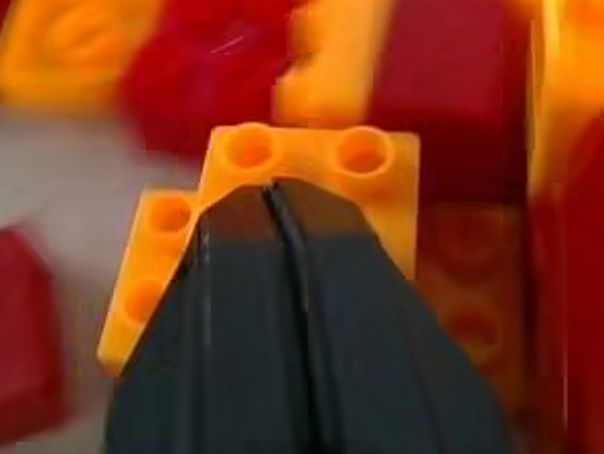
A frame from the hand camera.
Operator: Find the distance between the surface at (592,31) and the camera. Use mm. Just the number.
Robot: 101
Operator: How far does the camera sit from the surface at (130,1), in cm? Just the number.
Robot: 14.8
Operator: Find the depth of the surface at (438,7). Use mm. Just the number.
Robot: 123
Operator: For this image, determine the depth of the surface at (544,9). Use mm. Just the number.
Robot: 105
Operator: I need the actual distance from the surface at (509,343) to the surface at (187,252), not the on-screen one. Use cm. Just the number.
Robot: 4.8
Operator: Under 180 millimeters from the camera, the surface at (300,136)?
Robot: Yes.
